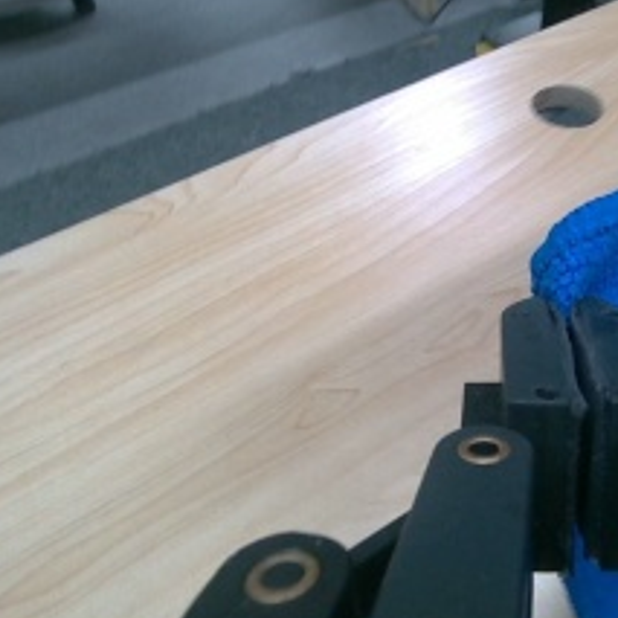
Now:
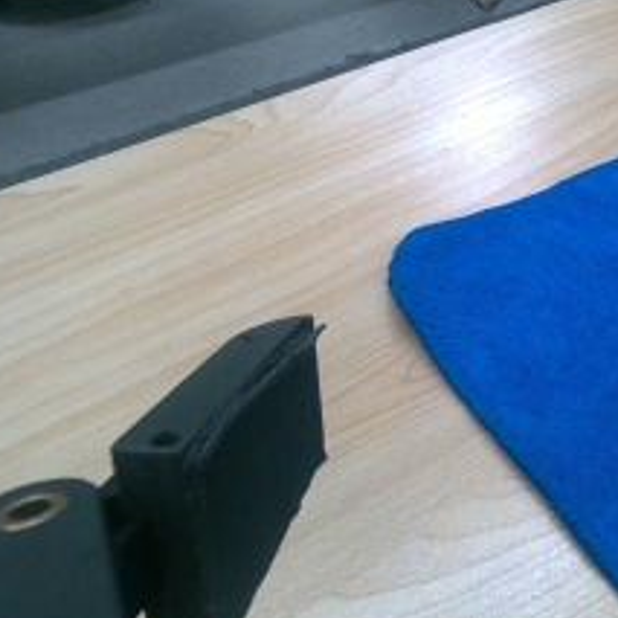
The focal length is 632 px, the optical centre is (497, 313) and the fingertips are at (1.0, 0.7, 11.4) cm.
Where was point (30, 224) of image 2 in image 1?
out of view
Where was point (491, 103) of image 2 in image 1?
[381, 173]
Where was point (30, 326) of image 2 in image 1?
out of view
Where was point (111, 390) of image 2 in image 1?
[57, 449]
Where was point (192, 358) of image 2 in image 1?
[123, 419]
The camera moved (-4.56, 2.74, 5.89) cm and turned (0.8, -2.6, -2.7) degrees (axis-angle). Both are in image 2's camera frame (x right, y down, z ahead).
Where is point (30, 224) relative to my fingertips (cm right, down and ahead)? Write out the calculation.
In image 1: out of view, so can't triangulate
Depth ≈ 26.5 cm
Right of the camera ≈ -19.8 cm
Down from the camera ≈ -3.8 cm
Offset = (right, down, depth) - fingertips = (-19.8, -3.8, 26.5) - (1.0, 0.7, 11.4) = (-20.8, -4.5, 15.1) cm
Is that point where the fingertips would close? no
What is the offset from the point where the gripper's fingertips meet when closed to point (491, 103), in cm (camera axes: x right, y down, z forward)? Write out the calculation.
In image 1: (381, 173)
Lens distortion: small
Corrected for the turn = (381, 173) rotated by (-0.8, 2.6, 2.7) degrees = (417, 179)
Disparity in y = 179 - 103 = 76 px
Pixels from centre = 179 - 313 = -134 px
Depth = (focal length × move down - pixels from centre × move ahead) / disparity = (632 × 2.74 - (-134) × 5.89) / 76 = (1731.68 - (-789.26)) / 76 = 2520.94 / 76 = 33.2 cm
Right of the camera = (x - centre x) × depth / focal length = (491 - 497) × 33.2 / 632 = -0.3 cm
Down from the camera = (y - centre y) × depth / focal length = (103 - 313) × 33.2 / 632 = -11.0 cm
Offset = (right, down, depth) - fingertips = (-0.3, -11.0, 33.2) - (1.0, 0.7, 11.4) = (-1.3, -11.7, 21.8) cm
Is that point where the fingertips would close? no
